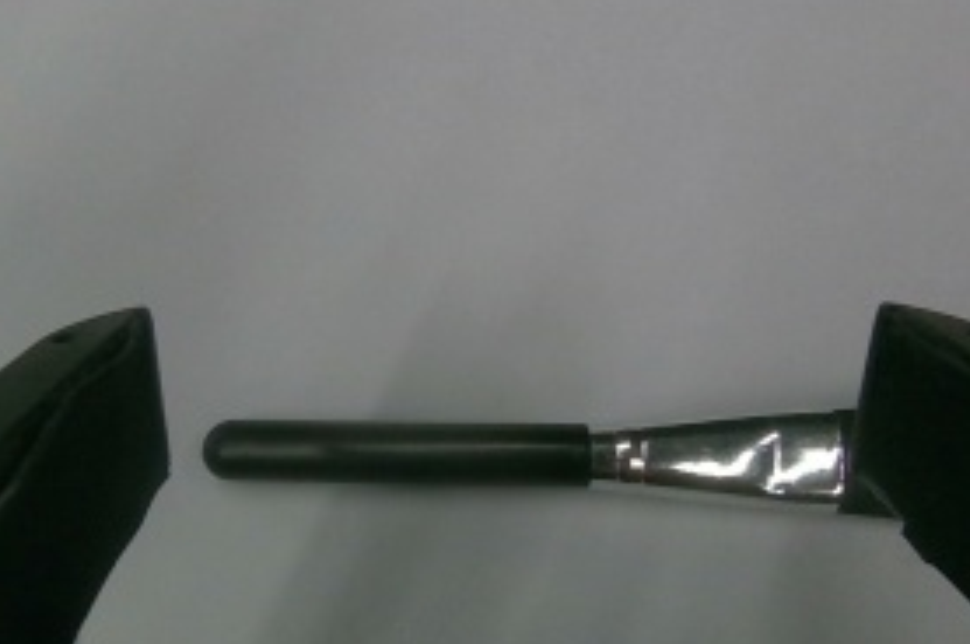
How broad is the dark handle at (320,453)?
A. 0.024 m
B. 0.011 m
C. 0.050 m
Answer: B.
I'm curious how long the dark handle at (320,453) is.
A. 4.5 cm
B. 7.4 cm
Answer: B.
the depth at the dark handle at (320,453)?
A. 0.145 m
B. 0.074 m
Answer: A.
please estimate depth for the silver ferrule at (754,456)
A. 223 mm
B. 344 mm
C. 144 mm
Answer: C.
